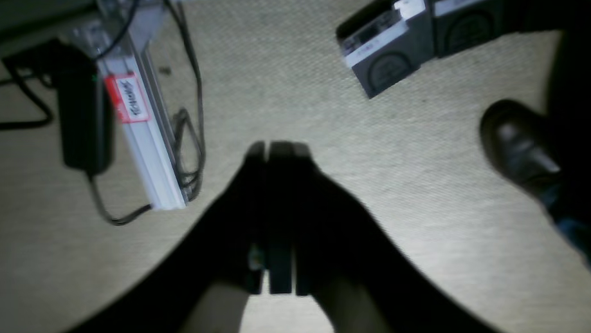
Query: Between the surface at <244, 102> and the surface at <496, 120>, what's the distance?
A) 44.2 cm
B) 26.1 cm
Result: A)
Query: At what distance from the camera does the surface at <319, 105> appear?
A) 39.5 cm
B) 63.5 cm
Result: B)
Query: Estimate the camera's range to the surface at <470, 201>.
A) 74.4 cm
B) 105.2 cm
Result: A)
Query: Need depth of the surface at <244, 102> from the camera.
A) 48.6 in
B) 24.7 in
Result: B)
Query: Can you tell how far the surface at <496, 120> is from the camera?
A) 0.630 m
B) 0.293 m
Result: A)
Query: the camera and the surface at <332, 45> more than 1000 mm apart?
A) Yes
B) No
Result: B)
